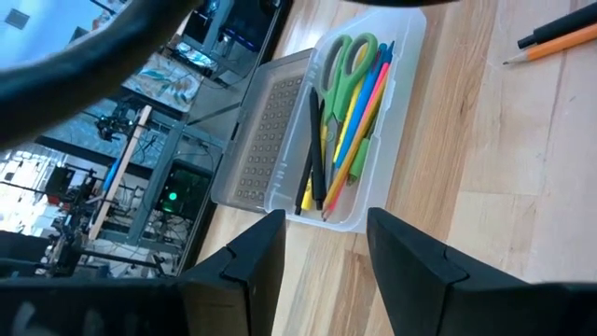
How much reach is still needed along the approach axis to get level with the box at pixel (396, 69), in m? 0.152m
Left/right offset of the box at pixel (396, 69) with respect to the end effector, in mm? 64mm to the right
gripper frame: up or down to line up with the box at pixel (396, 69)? up
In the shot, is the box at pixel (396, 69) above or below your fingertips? above
